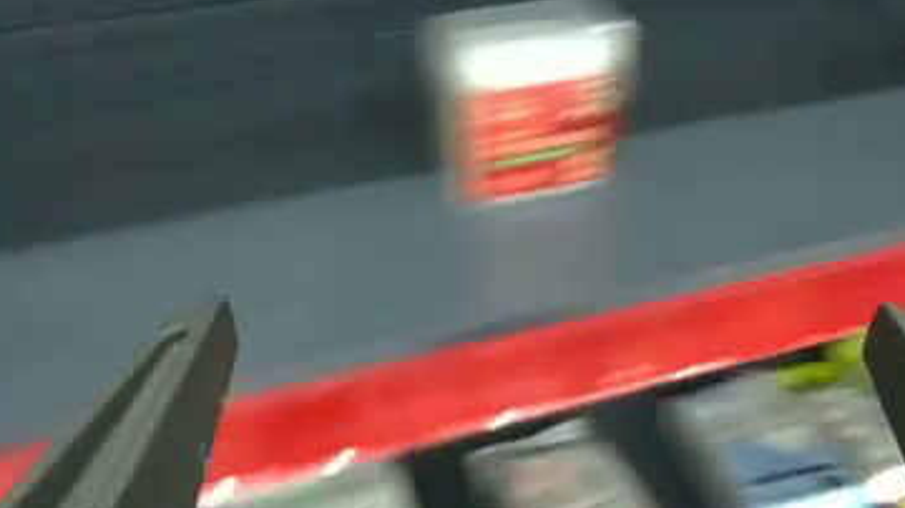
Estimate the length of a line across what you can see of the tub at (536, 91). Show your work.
Real size ≈ 9.8 cm
Edges: (524, 4), (551, 191)
Apparent size = √((551 - 524)² + (191 - 4)²) = 189 px
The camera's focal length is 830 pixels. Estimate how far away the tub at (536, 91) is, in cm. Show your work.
Distance from the camera = focal length · real size / apparent size = 830 · 9.8 / 189 = 43.0 cm
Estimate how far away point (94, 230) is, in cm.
46.8
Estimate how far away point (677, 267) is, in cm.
39.8
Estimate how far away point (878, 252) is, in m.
0.411
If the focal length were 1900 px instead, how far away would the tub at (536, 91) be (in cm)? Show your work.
Distance from the camera = focal length · real size / apparent size = 1900 · 9.8 / 189 = 98.5 cm
